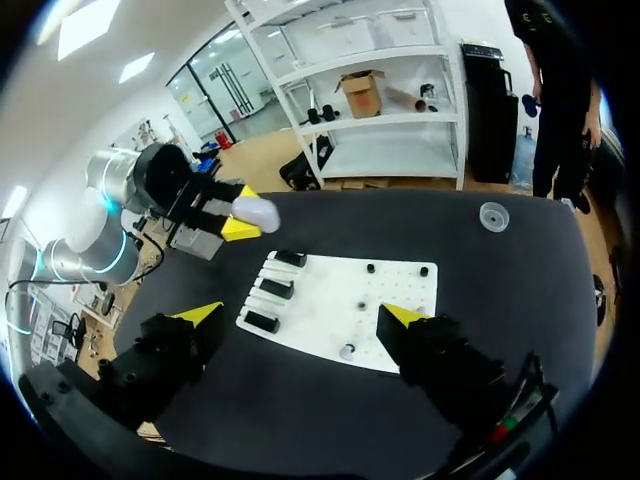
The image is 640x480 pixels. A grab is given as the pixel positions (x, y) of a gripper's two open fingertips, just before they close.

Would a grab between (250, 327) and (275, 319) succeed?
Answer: No

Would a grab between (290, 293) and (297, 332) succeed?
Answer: No

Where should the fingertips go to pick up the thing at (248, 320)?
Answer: [[261, 337], [272, 313]]

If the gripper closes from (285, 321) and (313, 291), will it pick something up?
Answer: No

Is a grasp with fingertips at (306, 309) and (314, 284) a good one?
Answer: No

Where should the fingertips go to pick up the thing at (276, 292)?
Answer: [[276, 304], [285, 280]]

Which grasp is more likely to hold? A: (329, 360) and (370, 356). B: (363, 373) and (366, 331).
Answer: A

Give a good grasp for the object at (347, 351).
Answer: [[336, 353], [363, 352]]

